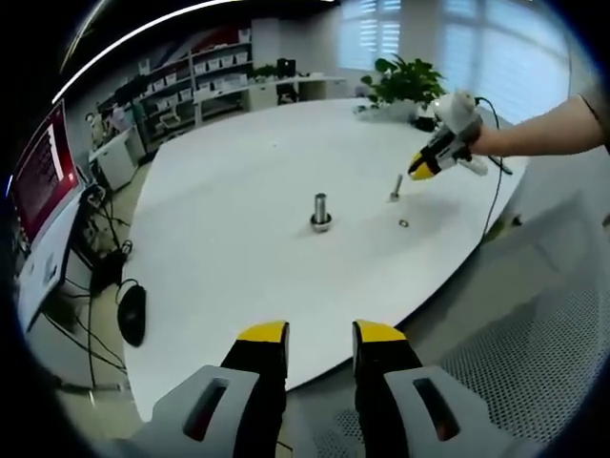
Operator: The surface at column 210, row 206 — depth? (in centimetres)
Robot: Around 40.4cm
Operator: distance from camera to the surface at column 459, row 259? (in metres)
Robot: Around 0.304m
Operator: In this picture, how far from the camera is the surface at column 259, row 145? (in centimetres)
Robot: Around 60.9cm
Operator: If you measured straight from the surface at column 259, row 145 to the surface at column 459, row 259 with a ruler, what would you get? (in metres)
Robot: Around 0.644m
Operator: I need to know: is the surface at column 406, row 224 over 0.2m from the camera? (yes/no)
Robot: Yes
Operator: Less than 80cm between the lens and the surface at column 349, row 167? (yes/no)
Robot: Yes
